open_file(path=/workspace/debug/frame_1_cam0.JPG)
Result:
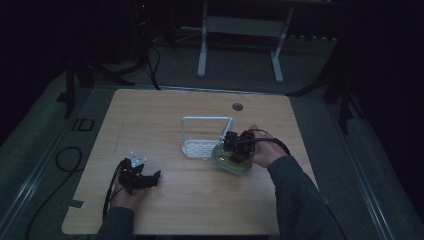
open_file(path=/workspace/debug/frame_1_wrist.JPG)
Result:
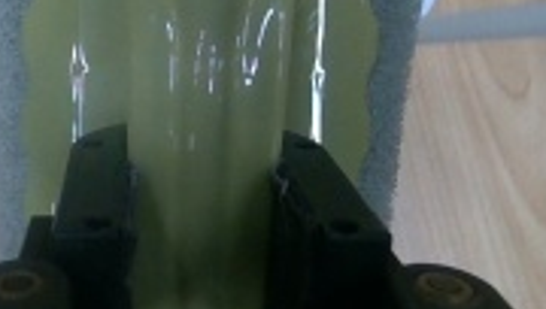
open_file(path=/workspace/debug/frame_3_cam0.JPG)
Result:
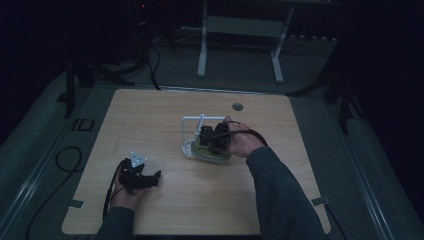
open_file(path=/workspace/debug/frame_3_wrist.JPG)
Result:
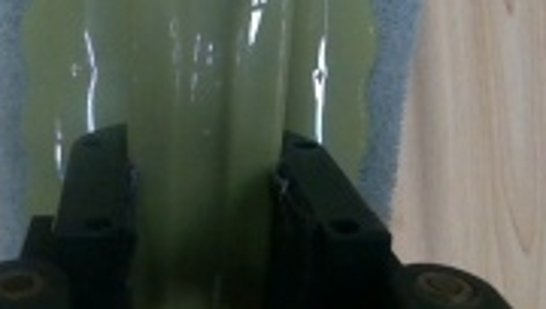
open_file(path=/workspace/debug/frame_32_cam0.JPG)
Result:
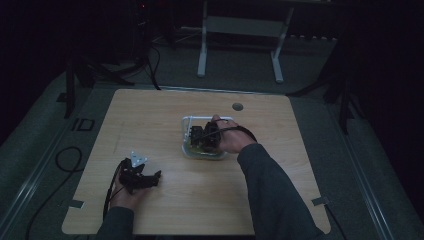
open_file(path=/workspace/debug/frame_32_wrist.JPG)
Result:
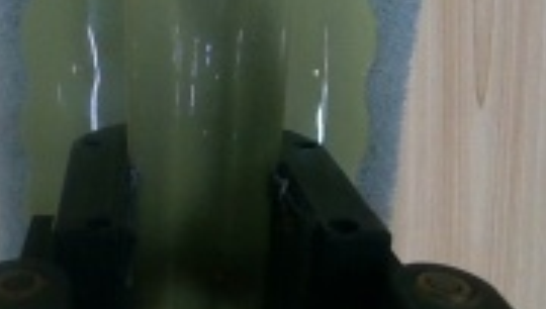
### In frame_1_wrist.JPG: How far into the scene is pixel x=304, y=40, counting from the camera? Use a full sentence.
Relative to the camera, pixel x=304, y=40 sits at a depth of 10.9 cm.

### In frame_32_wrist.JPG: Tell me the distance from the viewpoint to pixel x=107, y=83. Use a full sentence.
The camera sees pixel x=107, y=83 at a depth of 10.1 cm.

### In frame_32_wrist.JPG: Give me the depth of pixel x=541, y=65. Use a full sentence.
The estimated depth of pixel x=541, y=65 from the camera is 27.9 cm.

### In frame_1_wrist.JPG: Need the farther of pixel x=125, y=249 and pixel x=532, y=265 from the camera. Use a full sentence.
Measured from the camera, the farther of pixel x=125, y=249 and pixel x=532, y=265 is pixel x=532, y=265.

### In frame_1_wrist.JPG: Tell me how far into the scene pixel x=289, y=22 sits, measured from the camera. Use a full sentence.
The estimated depth of pixel x=289, y=22 from the camera is 9.5 cm.

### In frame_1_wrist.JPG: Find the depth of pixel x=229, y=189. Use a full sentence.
The camera sees pixel x=229, y=189 at a depth of 9.3 cm.

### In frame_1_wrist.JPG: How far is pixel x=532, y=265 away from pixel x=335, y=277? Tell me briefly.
Straight-line distance, pixel x=532, y=265 to pixel x=335, y=277: 21.5 cm.

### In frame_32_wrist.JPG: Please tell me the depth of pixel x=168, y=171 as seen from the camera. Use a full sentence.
From the look of it, pixel x=168, y=171 is 9.1 cm from the camera.

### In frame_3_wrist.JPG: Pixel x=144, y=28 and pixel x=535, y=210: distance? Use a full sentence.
Measured in 3D, the distance from pixel x=144, y=28 to pixel x=535, y=210 is 24.6 cm.

